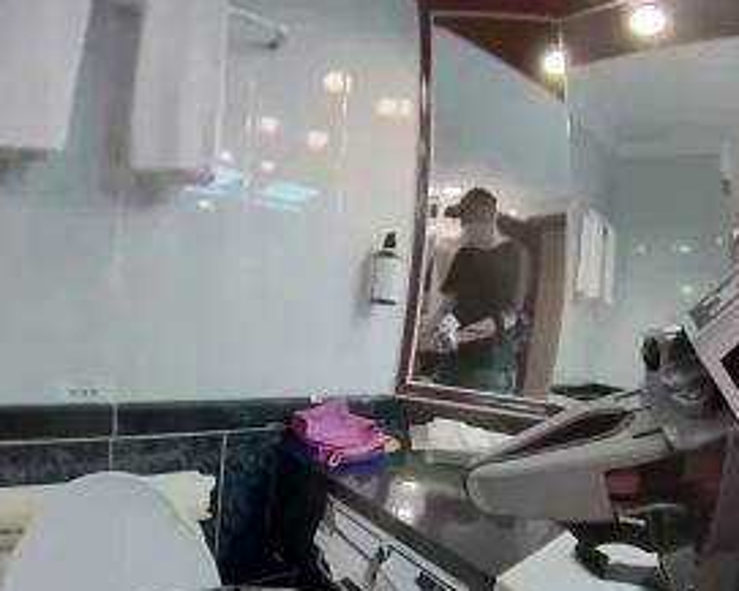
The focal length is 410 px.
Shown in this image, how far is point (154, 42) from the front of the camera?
0.579 meters

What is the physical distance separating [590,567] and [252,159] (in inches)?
34.52

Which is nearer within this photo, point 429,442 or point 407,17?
point 429,442

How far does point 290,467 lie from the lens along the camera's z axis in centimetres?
79.8

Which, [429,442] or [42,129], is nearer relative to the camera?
[42,129]

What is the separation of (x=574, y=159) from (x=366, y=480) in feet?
3.391

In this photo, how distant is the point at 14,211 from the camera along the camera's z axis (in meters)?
0.493

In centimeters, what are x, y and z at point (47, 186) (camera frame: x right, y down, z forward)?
(-49.0, -20.1, 52.9)

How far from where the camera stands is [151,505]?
1.550 feet

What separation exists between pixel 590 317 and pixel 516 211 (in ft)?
1.569

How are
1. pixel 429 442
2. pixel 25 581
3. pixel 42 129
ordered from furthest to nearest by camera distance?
1. pixel 429 442
2. pixel 42 129
3. pixel 25 581

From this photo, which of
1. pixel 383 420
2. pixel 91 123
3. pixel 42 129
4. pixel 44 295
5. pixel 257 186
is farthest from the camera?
pixel 383 420

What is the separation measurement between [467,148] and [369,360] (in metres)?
0.631

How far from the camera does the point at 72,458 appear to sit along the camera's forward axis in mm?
543

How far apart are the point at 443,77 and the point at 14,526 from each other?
1415mm

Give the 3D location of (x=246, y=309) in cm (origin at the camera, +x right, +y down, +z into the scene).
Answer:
(-23.5, 2.2, 78.5)

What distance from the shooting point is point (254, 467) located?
2.634ft

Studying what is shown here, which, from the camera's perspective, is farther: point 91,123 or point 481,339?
point 481,339

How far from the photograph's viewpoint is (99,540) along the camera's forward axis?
0.412 metres

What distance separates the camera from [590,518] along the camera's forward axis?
17.1cm

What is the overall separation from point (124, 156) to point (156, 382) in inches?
16.10

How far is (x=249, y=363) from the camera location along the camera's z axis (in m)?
0.791

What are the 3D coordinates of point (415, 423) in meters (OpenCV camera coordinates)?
(0.130, 0.325, 1.064)
